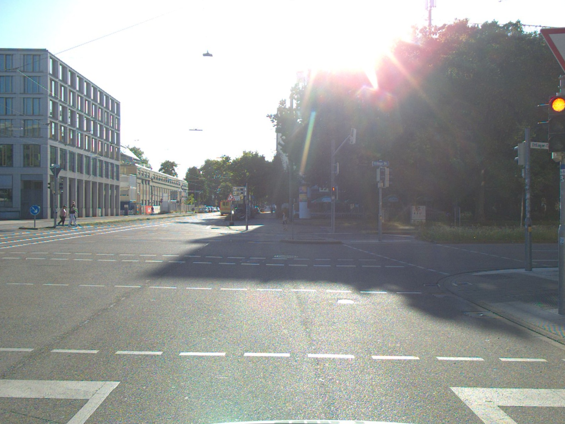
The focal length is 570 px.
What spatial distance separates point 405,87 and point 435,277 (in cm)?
3041

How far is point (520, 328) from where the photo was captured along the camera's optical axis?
791 centimetres

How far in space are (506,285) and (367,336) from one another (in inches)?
220

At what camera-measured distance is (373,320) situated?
8335 mm

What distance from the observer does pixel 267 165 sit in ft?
258

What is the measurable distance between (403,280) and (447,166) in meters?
37.6

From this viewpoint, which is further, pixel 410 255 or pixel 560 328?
pixel 410 255

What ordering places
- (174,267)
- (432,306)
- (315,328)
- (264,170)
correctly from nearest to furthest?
(315,328) < (432,306) < (174,267) < (264,170)

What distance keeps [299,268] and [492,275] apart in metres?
4.90

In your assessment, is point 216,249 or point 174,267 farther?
point 216,249

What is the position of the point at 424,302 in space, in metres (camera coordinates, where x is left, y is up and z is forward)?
(-2.53, -1.54, 10.14)

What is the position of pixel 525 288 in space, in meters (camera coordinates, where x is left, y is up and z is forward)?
(-4.78, -1.43, 11.16)

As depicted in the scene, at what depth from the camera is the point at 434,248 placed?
21.7 metres

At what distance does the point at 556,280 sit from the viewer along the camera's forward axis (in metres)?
12.0

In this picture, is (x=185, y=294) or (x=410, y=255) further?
(x=410, y=255)

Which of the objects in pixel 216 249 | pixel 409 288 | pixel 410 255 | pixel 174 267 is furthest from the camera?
pixel 216 249

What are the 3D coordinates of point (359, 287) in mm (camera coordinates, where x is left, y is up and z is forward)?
(-1609, -1501, 11858)

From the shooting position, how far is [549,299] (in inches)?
389

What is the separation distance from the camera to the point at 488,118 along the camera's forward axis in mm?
47024

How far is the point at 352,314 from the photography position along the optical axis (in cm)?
876

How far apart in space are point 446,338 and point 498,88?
3806cm

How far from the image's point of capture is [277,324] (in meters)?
7.93

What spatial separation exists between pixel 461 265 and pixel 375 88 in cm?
3123
